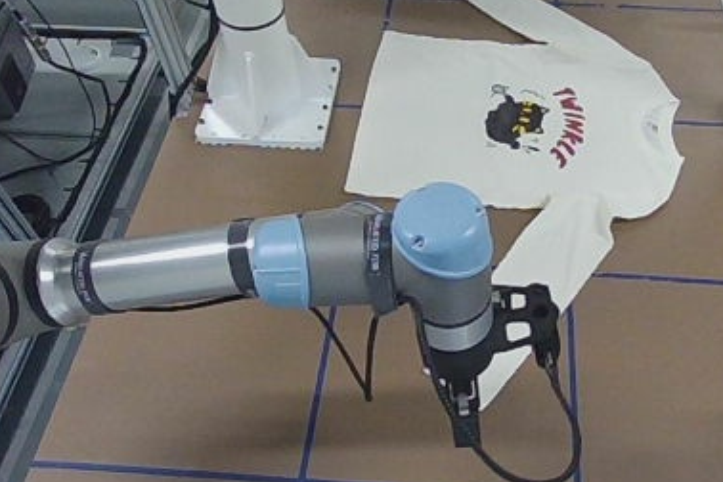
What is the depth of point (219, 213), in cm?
131.2
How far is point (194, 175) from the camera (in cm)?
137.0
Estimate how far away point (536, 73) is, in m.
1.544
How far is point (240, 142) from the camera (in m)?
1.410
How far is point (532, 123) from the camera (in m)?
1.454
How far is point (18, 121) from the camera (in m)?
2.478
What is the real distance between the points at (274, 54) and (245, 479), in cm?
77.7
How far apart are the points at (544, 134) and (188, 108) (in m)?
0.731
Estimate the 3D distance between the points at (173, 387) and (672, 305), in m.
0.830
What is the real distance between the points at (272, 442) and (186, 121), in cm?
74.1
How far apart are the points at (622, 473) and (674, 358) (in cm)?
22.3
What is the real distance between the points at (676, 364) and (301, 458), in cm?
60.6
